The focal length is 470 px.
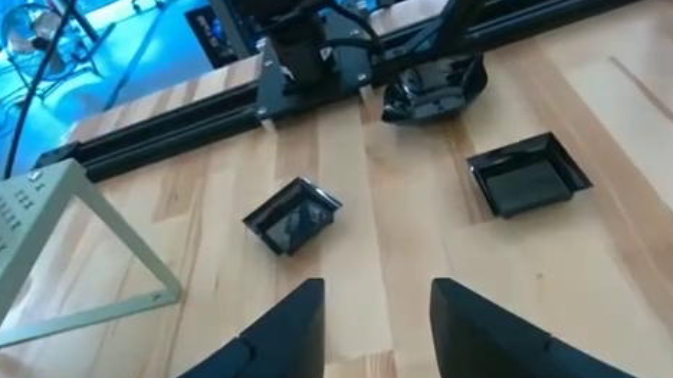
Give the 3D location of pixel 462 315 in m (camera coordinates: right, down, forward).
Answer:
(0.023, 0.023, 0.084)

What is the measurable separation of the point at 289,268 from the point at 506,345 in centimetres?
28.3

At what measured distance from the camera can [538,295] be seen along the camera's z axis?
0.857 feet

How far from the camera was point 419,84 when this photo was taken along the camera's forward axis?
422mm

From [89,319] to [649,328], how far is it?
0.394 metres

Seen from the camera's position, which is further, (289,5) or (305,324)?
(289,5)

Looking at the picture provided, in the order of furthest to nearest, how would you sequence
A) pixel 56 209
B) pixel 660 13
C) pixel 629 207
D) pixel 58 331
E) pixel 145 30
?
1. pixel 145 30
2. pixel 660 13
3. pixel 58 331
4. pixel 629 207
5. pixel 56 209

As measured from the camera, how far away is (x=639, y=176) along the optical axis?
29.8 centimetres

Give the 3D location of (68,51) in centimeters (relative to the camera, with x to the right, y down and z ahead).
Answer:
(-210.6, -108.0, 371.8)

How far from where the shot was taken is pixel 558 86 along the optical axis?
1.283ft

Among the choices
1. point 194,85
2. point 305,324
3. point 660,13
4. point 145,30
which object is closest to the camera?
point 305,324

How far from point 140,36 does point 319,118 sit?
3.818m

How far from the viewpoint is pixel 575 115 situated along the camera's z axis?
0.358 meters

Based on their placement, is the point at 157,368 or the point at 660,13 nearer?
the point at 157,368

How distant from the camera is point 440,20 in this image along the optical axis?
0.469 meters

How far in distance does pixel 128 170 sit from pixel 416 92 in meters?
0.341

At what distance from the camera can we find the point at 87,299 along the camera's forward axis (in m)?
0.399

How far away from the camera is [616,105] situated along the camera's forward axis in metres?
0.352

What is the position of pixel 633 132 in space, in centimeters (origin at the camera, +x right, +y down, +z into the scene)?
(20.8, -3.9, 32.6)

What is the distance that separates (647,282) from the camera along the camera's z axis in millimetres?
246

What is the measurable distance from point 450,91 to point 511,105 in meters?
0.052

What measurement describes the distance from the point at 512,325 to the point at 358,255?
0.254 m

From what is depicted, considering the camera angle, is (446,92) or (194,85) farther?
(194,85)
